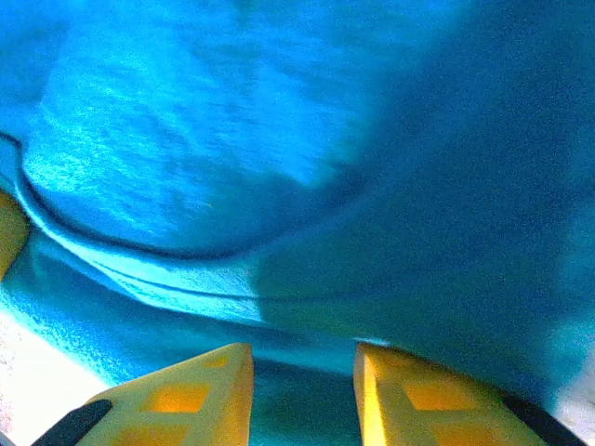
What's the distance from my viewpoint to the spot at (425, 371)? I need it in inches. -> I'd say 2.9 inches.
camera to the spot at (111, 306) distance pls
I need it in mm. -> About 126 millimetres from the camera.
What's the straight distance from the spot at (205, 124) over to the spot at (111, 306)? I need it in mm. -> It comes to 78 millimetres.
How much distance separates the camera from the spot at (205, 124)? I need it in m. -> It's 0.089 metres away.
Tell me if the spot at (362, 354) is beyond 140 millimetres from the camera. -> no
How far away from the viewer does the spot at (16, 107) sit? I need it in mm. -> It's roughly 120 millimetres from the lens.
